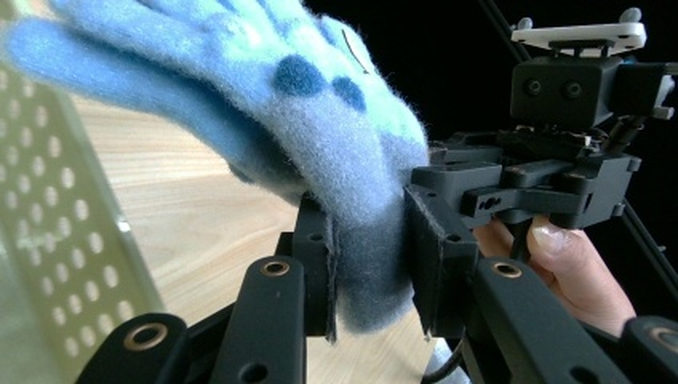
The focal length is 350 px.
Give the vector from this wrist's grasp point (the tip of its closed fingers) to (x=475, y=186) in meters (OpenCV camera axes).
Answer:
(0.040, -0.010, 0.014)

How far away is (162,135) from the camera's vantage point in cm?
28.2

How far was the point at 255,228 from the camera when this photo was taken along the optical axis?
31.1cm

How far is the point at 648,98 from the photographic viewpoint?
6.52 inches

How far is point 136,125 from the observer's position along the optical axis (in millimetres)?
267

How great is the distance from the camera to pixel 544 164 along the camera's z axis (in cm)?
14.6

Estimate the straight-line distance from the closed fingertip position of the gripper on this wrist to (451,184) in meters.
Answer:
0.032

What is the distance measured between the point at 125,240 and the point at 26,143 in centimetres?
7.2

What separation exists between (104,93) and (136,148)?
0.574 ft

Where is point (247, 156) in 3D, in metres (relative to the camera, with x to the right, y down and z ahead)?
(-0.025, -0.010, 0.095)

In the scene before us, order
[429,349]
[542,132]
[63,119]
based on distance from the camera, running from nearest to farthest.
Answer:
[63,119]
[542,132]
[429,349]

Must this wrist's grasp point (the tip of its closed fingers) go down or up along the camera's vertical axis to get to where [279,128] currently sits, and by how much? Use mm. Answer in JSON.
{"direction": "up", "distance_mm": 23}

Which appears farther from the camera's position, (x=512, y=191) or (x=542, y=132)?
(x=542, y=132)

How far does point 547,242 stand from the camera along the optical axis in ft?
0.515

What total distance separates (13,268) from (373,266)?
18.3 cm

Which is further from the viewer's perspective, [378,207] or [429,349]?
[429,349]

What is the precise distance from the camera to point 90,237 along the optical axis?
0.462 ft

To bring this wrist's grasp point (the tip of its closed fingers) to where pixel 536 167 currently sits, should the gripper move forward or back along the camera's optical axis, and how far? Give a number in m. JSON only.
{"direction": "forward", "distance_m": 0.026}

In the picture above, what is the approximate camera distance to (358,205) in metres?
0.088

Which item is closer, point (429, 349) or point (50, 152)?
point (50, 152)

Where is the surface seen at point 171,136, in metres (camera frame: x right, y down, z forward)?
(-0.140, -0.046, 0.288)

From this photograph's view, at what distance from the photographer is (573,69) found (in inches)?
6.49

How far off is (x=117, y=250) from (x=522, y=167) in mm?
162

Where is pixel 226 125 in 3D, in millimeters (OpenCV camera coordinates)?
(-30, -18, 92)

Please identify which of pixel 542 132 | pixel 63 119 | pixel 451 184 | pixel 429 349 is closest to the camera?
pixel 451 184

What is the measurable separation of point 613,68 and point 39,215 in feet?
0.897

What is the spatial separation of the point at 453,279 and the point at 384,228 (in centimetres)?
2.5
